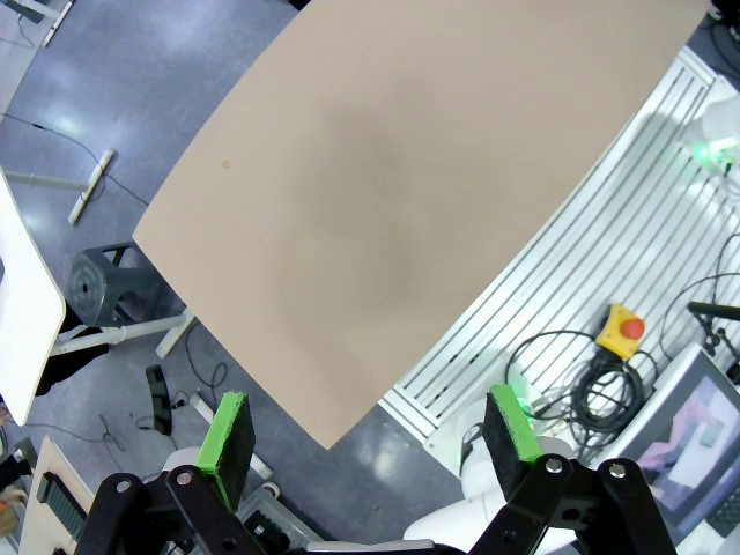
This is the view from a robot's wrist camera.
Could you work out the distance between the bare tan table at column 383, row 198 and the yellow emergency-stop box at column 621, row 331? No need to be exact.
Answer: My estimate is 48 centimeters.
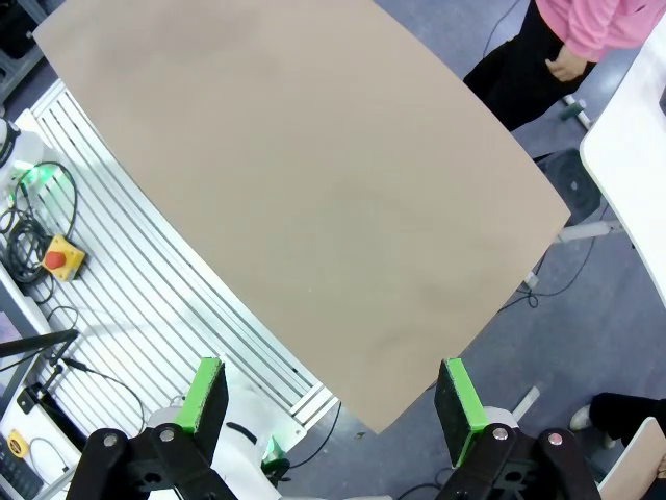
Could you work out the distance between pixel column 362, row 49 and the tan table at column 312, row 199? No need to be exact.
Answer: My estimate is 32 centimeters.
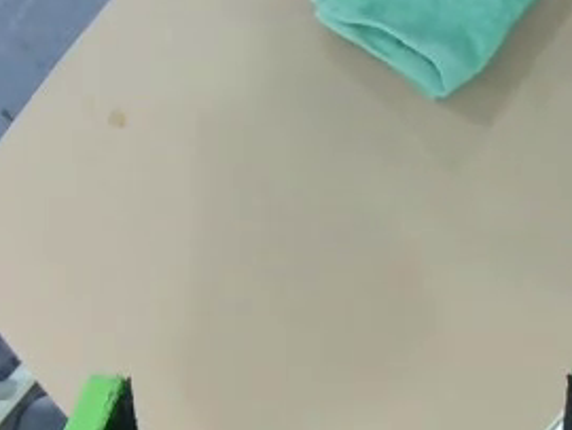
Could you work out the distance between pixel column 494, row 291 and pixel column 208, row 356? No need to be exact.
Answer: My estimate is 27 centimeters.
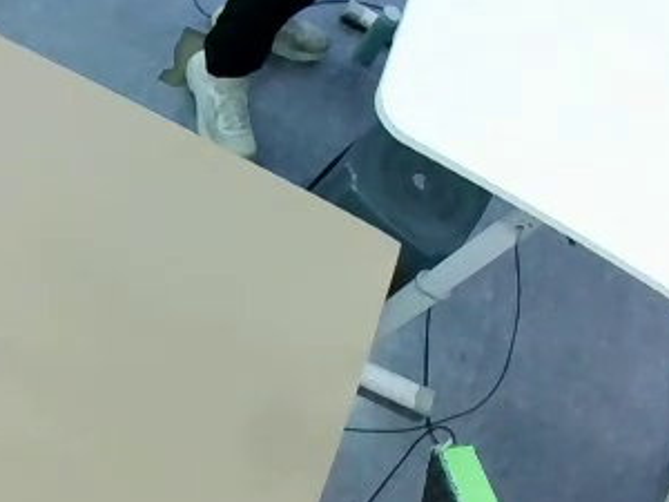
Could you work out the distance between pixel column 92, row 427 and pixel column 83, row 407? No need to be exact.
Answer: My estimate is 2 centimeters.
